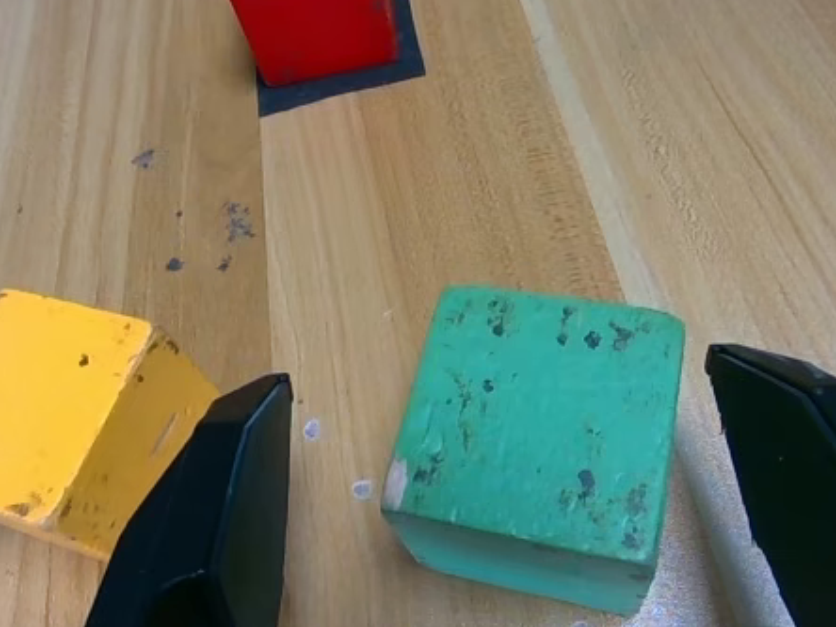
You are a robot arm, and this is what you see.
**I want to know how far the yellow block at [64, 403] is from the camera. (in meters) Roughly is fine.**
About 0.13 m.

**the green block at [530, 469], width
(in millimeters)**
About 38 mm.

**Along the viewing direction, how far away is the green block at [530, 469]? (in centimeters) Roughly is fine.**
About 11 cm.

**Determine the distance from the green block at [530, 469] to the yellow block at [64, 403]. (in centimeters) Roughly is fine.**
About 8 cm.

